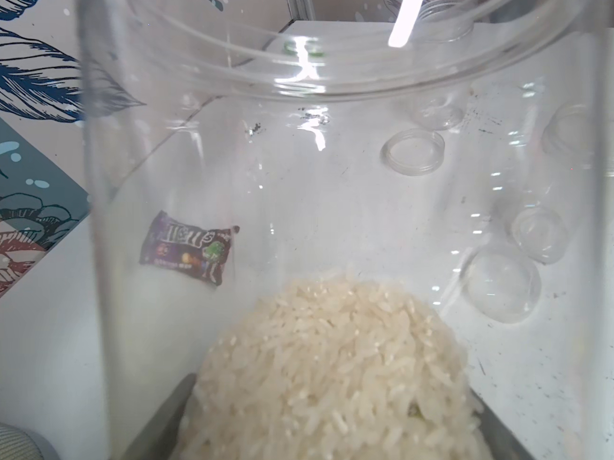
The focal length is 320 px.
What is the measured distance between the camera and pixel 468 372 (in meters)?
0.239

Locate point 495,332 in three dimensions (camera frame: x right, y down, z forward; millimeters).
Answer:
(148, 74, 249)

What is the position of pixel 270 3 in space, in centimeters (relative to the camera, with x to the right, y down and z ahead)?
(-7.6, -45.7, 66.0)

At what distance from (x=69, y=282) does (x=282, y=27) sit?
0.625 metres

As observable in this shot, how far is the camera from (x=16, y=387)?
0.329m

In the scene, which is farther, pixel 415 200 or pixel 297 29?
pixel 297 29

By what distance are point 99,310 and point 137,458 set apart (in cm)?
34.4

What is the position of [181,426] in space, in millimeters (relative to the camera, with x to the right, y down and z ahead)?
(-27, 40, 73)

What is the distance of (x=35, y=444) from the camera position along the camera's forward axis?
0.274 m

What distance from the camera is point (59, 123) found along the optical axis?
440mm

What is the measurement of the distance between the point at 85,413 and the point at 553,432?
1.188 ft

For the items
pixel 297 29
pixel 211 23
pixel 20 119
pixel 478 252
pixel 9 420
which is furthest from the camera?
pixel 297 29

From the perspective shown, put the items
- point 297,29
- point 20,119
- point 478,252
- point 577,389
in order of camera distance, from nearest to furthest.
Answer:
point 577,389 < point 478,252 < point 20,119 < point 297,29

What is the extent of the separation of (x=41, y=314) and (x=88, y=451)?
0.172 meters

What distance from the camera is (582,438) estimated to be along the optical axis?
20.4 centimetres

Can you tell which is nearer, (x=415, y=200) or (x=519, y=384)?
(x=519, y=384)

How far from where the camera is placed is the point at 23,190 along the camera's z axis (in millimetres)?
432

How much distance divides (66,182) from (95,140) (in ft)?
0.226

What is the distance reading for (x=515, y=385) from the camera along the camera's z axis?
8.96 inches

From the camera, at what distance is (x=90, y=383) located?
31.1 cm

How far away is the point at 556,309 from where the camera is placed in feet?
0.808

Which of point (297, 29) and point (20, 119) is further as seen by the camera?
point (297, 29)

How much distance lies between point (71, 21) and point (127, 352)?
0.405 metres
